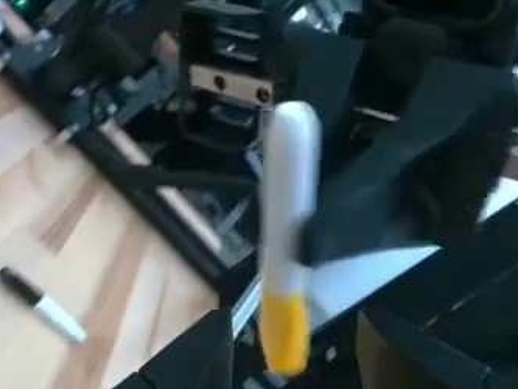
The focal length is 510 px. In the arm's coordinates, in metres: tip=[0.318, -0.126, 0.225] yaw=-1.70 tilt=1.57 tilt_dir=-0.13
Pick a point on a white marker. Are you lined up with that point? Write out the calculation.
White marker: at (24, 290)
Going straight down, the gripper lands: below the picture
Gap right in the picture ≈ -0.037 m
Gap up in the picture ≈ 0.267 m
Picture right, in the arm's axes = (cos(yaw), sin(yaw)) = (cos(-1.70), sin(-1.70)) = (-0.129, -0.992)
Picture up, in the arm's axes = (-sin(yaw), cos(yaw)) = (0.992, -0.129)
Move = gap right × picture right + gap up × picture up = -0.037 × (-0.129, -0.992) + 0.267 × (0.992, -0.129) = (0.270, 0.002) m
Goal = tip + move = (0.318, -0.126) + (0.270, 0.002) = (0.588, -0.124) m
Length of the move = √(0.270² + 0.002²) = 0.270 m
Lined up (within 0.02 m)? 0.270 ≥ 0.02, so no
